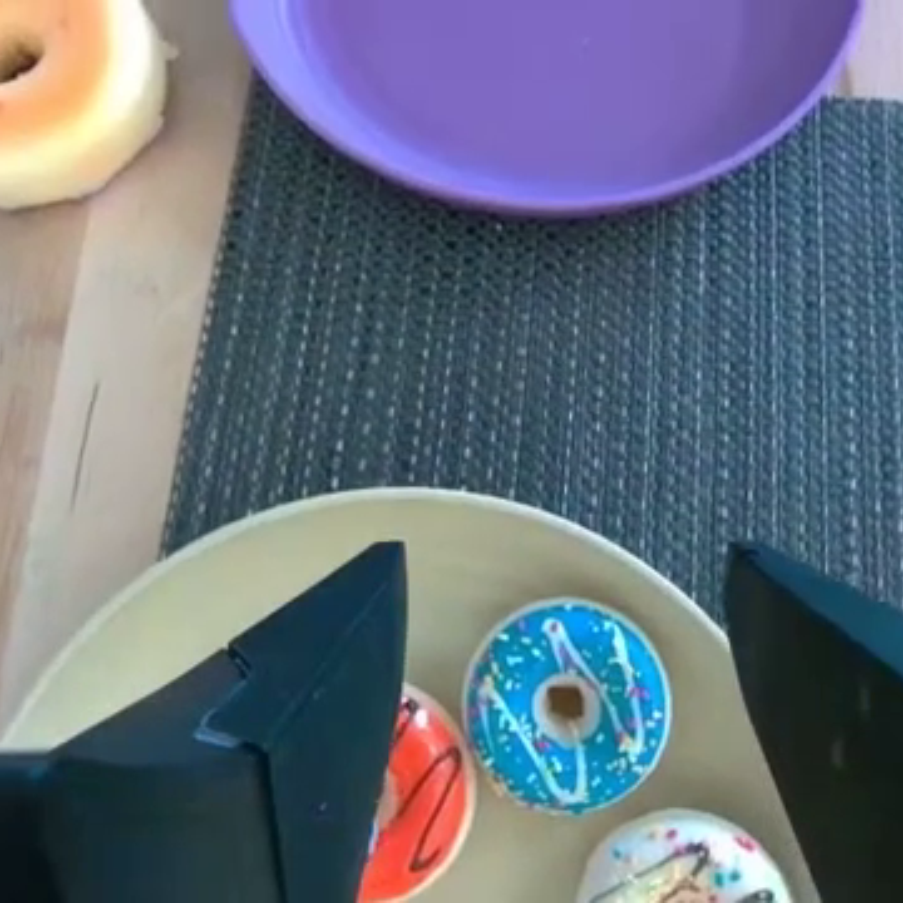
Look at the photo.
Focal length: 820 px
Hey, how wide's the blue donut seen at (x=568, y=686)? About 1.9 inches.
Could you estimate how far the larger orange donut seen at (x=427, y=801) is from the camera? About 7.3 inches.
